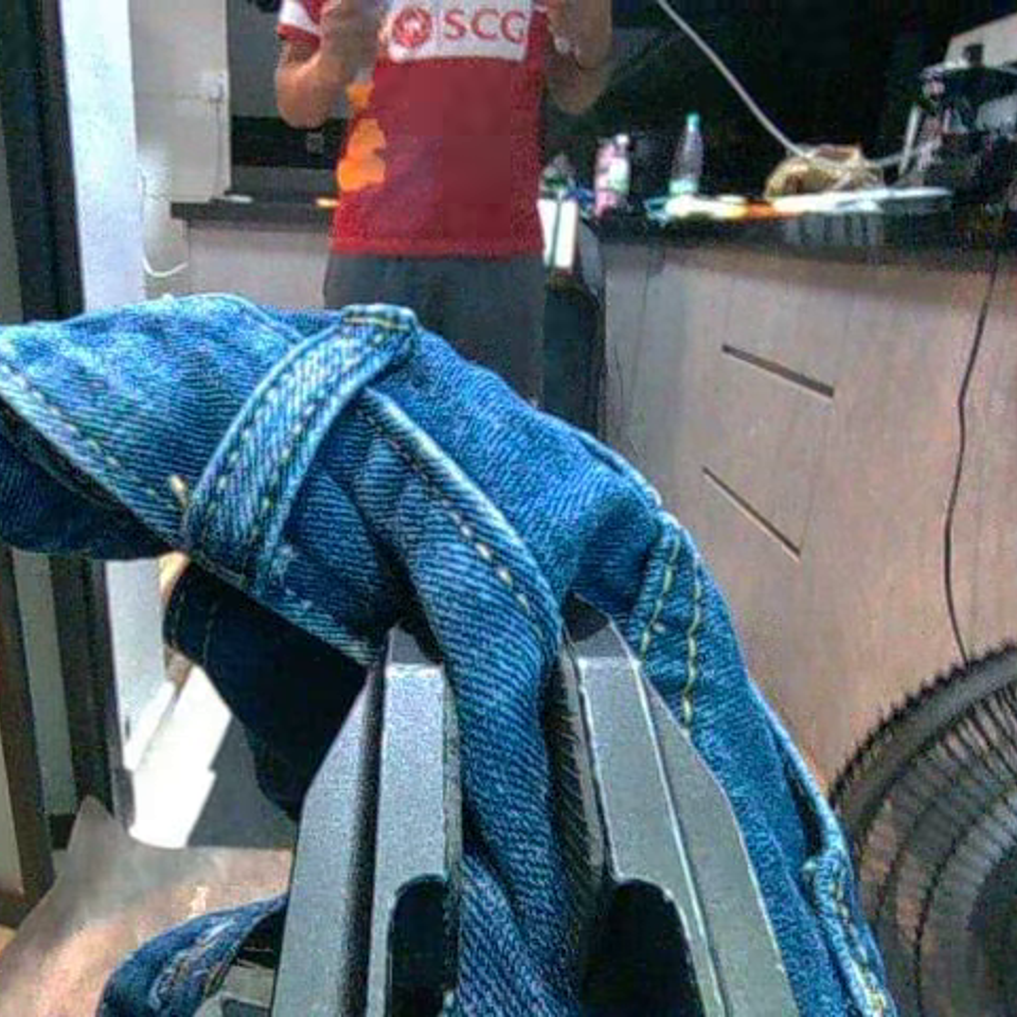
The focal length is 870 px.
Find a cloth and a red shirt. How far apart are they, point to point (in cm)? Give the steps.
Cloth: at (359, 482), depth ~ 10.0 cm
Red shirt: at (439, 170), depth ~ 118.9 cm
Gap across the image ~ 46.2 cm
Depth gap = 118.9 - 10.0 = 108.9 cm
Distance = sqrt(gap across the image**2 + depth gap**2) = sqrt(46.2**2 + 108.9**2) = 118.3 cm
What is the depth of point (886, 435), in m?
1.036
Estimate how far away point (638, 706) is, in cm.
8.4
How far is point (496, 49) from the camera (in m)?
1.141
